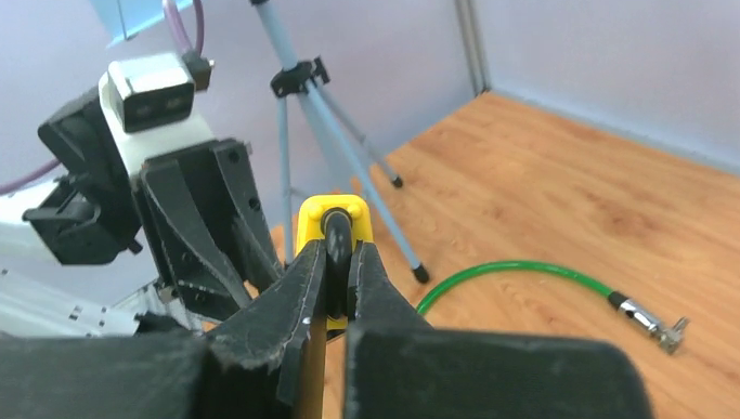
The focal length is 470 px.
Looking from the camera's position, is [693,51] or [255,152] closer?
[693,51]

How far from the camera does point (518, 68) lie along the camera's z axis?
90.2cm

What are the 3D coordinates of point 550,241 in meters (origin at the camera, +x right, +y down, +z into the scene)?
(0.245, 0.044, 0.640)

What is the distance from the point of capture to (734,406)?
1.429ft

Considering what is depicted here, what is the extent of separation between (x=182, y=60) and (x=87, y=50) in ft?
1.625

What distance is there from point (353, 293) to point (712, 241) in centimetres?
61.9

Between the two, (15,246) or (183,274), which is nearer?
(183,274)

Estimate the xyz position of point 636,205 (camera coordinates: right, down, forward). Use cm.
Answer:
(36.1, -0.6, 63.9)

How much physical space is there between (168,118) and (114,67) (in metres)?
0.040

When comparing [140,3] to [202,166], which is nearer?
[202,166]

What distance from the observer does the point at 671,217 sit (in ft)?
1.996

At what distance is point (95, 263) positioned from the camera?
1.238ft

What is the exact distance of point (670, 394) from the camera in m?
0.458

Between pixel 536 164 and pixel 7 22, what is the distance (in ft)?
2.588

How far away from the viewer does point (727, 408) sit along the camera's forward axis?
0.436 metres

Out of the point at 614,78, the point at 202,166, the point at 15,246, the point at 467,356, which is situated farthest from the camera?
the point at 614,78

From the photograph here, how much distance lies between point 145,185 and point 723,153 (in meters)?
0.732

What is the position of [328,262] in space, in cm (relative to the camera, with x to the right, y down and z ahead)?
(-1.1, 1.4, 12.5)

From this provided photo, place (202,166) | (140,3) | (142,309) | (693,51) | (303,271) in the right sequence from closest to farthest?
(303,271), (202,166), (140,3), (693,51), (142,309)

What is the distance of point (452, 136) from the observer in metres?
0.901

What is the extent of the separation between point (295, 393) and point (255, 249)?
0.727 feet

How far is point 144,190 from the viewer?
0.264 meters

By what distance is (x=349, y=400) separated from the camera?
0.032m
